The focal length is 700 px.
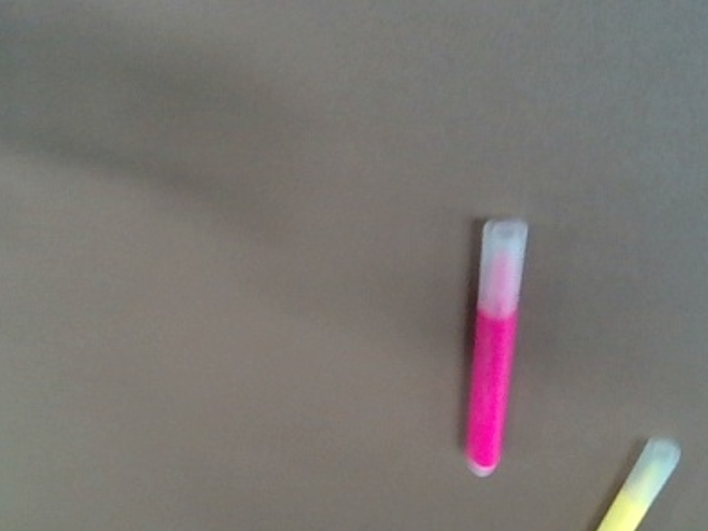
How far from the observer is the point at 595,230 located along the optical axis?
25.5 centimetres

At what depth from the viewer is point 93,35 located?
215mm

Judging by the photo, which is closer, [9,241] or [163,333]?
[9,241]

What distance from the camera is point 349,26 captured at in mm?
214

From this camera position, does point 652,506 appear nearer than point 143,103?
No

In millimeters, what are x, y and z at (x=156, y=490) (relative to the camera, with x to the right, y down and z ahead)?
(-102, 116, 349)

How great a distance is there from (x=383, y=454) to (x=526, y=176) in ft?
0.512

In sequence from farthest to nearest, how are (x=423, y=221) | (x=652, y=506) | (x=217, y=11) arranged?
(x=652, y=506) > (x=423, y=221) > (x=217, y=11)

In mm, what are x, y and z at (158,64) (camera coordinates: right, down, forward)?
(-61, -62, 220)

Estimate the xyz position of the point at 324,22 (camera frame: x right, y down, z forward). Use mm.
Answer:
(-9, -71, 213)

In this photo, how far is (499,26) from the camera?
21.3cm

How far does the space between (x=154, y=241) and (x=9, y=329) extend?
81 millimetres

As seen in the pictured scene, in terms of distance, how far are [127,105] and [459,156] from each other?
110 mm

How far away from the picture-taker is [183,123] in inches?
9.13

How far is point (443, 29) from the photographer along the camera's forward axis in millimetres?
214

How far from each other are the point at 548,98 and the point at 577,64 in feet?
0.042

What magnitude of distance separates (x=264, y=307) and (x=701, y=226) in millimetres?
165

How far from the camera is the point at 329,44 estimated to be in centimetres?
21.7

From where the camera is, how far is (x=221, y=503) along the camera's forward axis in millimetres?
355

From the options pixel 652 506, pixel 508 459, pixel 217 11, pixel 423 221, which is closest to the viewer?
pixel 217 11

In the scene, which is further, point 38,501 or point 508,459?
point 38,501

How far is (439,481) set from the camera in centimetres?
34.3

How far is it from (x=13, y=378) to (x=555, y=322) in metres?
0.234
